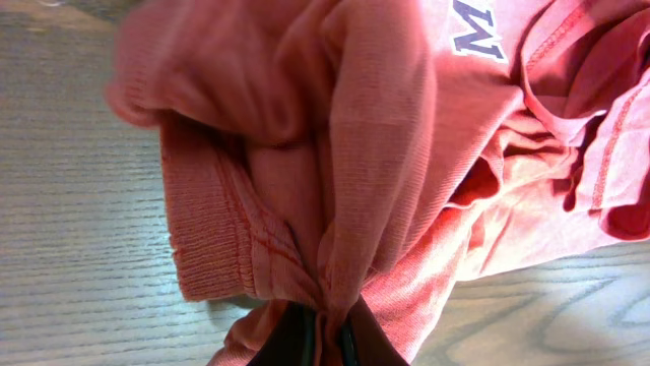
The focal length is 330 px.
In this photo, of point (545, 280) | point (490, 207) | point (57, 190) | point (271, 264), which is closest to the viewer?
point (271, 264)

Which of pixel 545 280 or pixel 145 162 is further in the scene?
pixel 545 280

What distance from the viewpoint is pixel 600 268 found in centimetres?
28.4

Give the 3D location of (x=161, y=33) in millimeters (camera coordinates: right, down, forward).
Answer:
(-67, -61, 132)

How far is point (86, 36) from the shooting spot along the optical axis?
0.475 feet

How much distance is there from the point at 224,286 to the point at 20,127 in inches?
4.65

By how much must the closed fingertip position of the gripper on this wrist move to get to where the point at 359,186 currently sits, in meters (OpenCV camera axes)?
(0.011, -0.033, 0.014)

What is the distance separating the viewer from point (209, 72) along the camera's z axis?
0.13 metres

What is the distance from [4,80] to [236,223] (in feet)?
0.39

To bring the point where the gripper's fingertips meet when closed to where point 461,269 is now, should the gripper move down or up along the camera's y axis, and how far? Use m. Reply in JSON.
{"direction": "down", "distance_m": 0.023}

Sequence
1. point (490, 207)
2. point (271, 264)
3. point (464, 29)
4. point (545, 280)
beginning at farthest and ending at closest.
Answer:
1. point (545, 280)
2. point (490, 207)
3. point (464, 29)
4. point (271, 264)

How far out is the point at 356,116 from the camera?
114 mm

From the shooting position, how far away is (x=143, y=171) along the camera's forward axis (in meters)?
0.17

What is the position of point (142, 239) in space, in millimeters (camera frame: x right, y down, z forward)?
(-97, 29, 172)

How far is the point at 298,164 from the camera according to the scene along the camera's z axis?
14.1cm

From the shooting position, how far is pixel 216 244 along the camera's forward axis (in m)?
0.13

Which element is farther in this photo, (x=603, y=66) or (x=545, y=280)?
(x=545, y=280)

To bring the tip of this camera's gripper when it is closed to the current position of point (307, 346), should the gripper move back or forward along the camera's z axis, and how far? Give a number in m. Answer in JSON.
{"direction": "back", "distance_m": 0.032}

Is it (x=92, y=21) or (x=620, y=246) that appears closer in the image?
(x=92, y=21)

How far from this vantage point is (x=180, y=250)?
0.424ft

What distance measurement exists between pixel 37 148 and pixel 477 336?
308 millimetres

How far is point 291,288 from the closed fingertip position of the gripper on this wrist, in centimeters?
2.5

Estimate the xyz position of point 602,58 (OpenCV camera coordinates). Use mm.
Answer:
(166, -76, 197)

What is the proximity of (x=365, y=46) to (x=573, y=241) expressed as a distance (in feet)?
0.77

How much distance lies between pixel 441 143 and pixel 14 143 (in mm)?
197

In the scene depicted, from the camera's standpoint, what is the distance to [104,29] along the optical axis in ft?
0.48

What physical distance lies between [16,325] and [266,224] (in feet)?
0.48
